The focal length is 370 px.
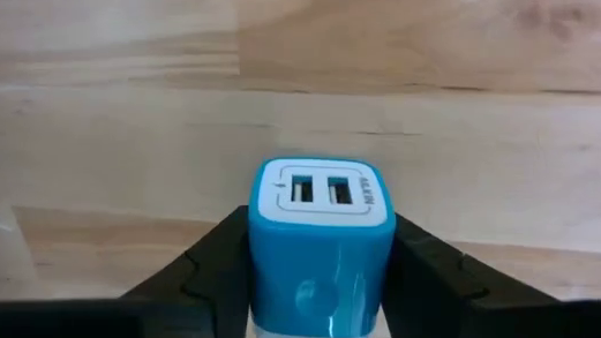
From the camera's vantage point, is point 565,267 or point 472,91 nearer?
point 472,91

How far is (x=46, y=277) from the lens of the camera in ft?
0.463

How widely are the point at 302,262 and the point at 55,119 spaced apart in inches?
3.17

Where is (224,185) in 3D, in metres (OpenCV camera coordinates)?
(-0.023, 0.005, 0.111)

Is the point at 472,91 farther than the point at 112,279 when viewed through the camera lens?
No

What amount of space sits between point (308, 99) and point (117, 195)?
0.069 meters

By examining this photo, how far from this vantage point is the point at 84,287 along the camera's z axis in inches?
5.62

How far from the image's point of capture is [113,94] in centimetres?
9.6

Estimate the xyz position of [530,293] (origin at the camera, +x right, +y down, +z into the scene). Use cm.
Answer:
(3.7, 2.0, 6.4)

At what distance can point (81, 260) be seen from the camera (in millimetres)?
134

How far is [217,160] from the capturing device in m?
0.106

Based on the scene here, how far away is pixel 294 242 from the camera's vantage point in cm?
7.9

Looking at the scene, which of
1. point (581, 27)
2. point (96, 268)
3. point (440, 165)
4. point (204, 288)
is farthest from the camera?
point (96, 268)

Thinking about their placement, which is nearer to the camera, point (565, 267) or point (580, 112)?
point (580, 112)

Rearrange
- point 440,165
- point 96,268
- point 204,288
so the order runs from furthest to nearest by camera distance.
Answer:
point 96,268, point 440,165, point 204,288

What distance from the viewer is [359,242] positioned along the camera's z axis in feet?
0.259

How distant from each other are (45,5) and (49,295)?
118mm

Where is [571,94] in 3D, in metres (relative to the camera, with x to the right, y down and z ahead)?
(0.063, -0.018, 0.090)

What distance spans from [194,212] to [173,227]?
0.011 metres

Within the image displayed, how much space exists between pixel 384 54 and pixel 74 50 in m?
0.077

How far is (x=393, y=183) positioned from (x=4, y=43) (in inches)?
4.33

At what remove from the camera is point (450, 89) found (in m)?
0.091

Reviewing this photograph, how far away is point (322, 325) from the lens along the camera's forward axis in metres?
0.087
